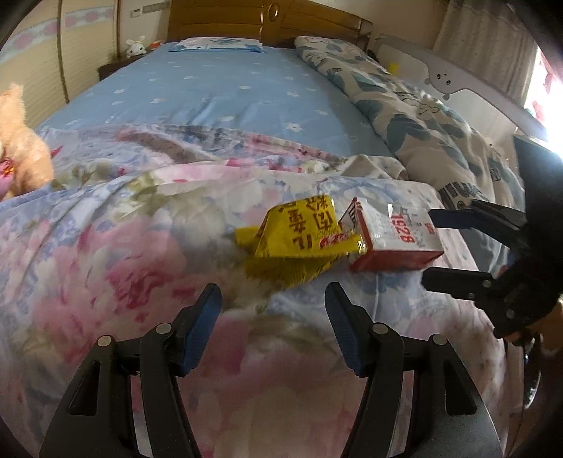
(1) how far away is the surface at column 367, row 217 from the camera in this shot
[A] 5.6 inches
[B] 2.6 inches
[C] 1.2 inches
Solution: [A] 5.6 inches
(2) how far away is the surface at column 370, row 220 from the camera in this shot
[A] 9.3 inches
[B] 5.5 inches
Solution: [B] 5.5 inches
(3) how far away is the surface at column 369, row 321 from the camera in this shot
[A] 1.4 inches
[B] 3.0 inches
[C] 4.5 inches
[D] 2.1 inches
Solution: [B] 3.0 inches
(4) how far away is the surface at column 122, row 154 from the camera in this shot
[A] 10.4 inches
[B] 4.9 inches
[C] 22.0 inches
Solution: [A] 10.4 inches
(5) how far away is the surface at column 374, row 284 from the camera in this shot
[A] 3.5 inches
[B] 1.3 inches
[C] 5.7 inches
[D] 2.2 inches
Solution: [C] 5.7 inches
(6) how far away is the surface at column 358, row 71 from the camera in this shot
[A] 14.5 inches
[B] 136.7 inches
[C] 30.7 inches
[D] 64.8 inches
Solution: [C] 30.7 inches
